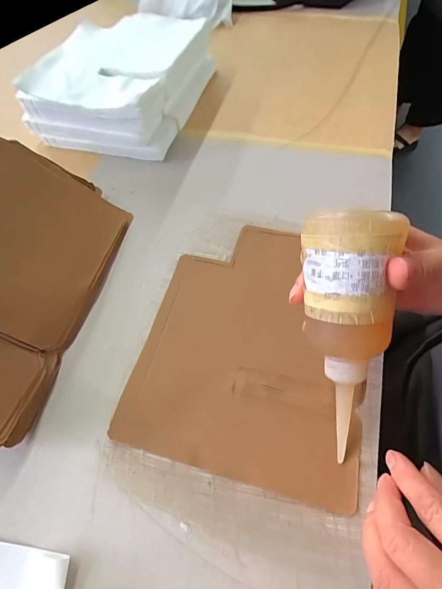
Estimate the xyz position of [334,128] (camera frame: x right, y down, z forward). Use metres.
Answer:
(0.281, -0.412, 0.874)

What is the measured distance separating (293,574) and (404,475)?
0.099 metres

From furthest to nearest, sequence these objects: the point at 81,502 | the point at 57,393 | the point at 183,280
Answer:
1. the point at 183,280
2. the point at 57,393
3. the point at 81,502

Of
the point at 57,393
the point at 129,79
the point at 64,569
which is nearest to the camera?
the point at 64,569

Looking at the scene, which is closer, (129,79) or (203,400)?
(203,400)

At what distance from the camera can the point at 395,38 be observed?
660mm

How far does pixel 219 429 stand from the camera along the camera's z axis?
28.3 centimetres

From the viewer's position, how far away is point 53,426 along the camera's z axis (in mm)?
291

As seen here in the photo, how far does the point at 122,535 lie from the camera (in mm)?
250

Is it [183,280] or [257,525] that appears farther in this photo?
[183,280]

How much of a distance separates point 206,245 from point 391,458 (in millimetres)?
255

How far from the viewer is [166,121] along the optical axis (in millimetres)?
459

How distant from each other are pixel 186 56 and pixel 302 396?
0.424 meters

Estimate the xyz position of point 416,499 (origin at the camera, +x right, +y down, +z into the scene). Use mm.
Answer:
(116, 122, 207)

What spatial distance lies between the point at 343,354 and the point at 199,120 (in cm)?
38.8

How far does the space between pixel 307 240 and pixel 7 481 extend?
289mm

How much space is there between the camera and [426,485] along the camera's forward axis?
0.208m

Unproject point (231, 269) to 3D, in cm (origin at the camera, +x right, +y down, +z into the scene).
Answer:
(1.1, -2.5, 36.1)

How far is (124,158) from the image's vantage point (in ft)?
1.510

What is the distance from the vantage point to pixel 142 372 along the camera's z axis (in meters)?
0.311

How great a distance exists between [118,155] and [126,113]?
0.223 feet

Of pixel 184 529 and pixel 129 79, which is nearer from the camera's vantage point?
pixel 184 529

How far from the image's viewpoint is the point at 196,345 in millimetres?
324
